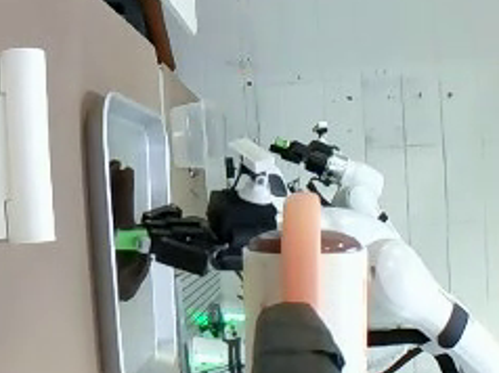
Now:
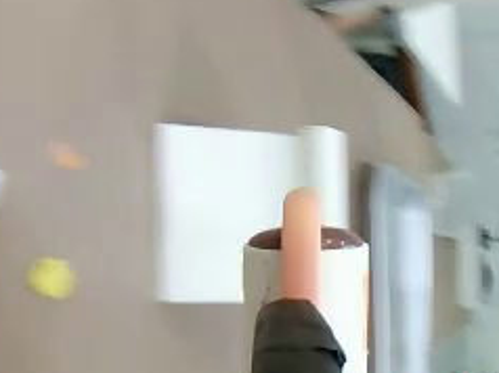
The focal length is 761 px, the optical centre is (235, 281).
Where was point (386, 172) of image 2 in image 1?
[116, 101]
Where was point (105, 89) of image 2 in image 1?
out of view
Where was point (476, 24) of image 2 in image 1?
out of view
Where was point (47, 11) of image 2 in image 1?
out of view
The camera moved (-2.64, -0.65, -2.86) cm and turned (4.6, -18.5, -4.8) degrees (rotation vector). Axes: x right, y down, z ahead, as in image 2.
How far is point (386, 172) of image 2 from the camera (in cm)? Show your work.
In image 1: (116, 101)
Lens distortion: too large to triangulate
Depth by eye ≈ 86.4 cm
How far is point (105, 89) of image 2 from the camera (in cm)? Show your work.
In image 1: out of view, so can't triangulate
Depth by eye ≈ 38.0 cm
